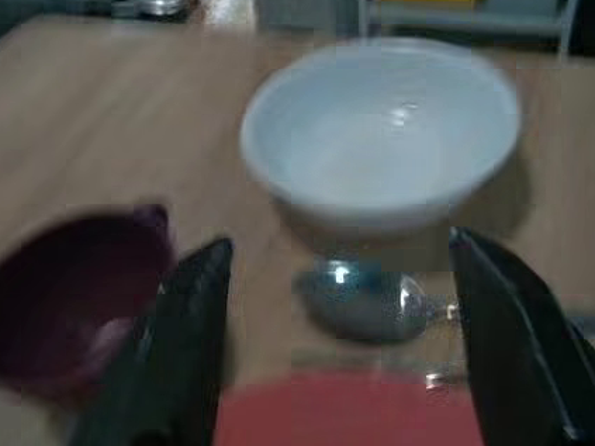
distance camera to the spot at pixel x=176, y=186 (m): 0.392
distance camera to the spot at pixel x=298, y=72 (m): 0.373
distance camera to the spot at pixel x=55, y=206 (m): 0.403
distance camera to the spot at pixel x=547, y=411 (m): 0.071
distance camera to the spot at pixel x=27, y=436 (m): 0.289
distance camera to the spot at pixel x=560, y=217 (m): 0.320
